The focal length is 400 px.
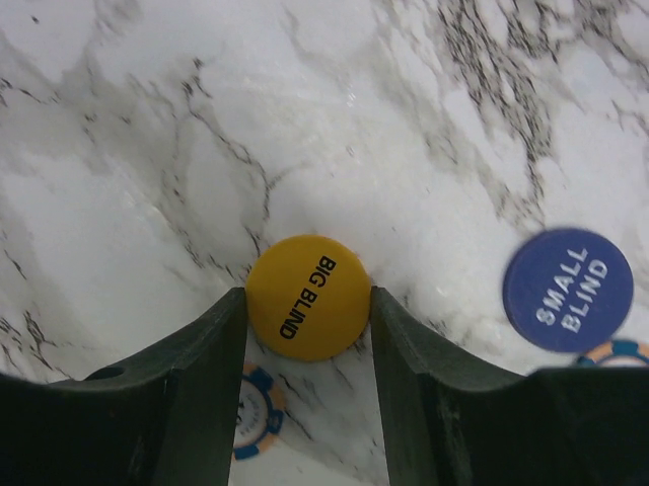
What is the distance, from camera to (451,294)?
5.97 inches

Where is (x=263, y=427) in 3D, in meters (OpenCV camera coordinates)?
(-0.025, 0.072, 0.155)

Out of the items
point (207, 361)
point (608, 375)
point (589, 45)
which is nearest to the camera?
point (608, 375)

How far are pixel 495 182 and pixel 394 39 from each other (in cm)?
6.5

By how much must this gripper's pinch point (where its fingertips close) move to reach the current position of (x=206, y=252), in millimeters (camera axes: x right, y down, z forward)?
(-40, -17, 4)

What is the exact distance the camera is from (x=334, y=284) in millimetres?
144

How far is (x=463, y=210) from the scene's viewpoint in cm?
15.0

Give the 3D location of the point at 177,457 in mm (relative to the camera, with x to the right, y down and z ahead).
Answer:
(-27, 39, 72)

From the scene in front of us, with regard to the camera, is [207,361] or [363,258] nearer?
[207,361]

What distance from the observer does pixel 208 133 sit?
0.492 ft

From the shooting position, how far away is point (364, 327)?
14.6cm

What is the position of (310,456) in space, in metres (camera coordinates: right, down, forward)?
(-0.006, 0.084, 0.156)

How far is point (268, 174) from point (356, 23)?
2.55 inches

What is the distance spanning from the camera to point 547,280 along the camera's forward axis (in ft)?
0.487

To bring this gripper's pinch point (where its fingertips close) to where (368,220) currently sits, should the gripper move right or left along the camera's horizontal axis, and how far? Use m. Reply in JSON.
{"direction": "right", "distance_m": 0.022}

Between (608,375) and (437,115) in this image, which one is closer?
(608,375)

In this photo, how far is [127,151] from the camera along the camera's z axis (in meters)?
0.151

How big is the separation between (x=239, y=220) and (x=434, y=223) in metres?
0.074

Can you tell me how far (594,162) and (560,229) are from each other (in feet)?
0.092

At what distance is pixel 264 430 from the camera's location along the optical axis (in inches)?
6.12

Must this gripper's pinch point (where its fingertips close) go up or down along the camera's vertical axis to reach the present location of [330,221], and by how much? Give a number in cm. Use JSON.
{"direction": "up", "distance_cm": 2.9}

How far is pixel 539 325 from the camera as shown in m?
0.150

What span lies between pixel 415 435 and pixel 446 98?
120mm

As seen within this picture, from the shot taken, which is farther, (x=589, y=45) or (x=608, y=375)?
(x=589, y=45)

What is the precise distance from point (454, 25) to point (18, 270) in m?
0.192

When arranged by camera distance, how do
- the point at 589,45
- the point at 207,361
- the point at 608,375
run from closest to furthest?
the point at 608,375
the point at 207,361
the point at 589,45

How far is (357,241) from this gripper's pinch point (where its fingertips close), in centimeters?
2.7
